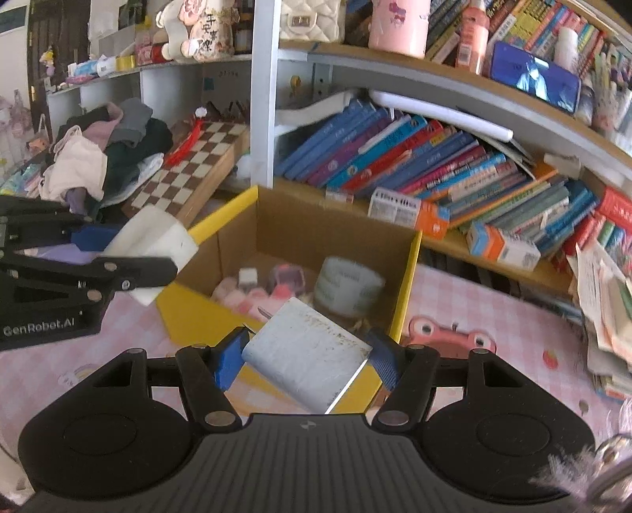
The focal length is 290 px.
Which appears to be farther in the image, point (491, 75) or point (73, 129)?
point (73, 129)

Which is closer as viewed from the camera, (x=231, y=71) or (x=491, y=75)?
(x=491, y=75)

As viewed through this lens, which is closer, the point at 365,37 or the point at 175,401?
the point at 175,401

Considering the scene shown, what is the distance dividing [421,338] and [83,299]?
370 mm

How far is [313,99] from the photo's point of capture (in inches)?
25.94

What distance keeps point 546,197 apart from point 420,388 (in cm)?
54.6

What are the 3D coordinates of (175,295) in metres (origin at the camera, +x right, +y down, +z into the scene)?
(-0.119, 0.030, 0.249)

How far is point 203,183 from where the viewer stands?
0.486 metres

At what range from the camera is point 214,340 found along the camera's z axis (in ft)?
0.875

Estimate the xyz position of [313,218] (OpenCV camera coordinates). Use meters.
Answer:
(0.009, -0.060, 0.397)

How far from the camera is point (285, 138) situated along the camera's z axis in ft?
1.844

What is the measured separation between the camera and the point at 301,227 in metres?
0.413

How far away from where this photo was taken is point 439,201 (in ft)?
1.664

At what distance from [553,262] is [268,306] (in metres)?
0.578

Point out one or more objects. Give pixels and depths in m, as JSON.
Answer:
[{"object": "scuffed white charger plug", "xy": [304, 355], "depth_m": 0.120}, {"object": "open yellow cardboard box", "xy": [409, 276], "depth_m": 0.275}, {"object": "pink cartoon desk mat", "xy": [494, 316], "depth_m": 0.398}, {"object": "white block", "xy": [154, 245], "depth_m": 0.153}, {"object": "tape roll", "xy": [348, 286], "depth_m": 0.332}]

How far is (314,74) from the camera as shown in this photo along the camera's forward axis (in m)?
0.618

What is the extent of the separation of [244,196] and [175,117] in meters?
0.576

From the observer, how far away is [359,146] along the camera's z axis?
1.672 feet
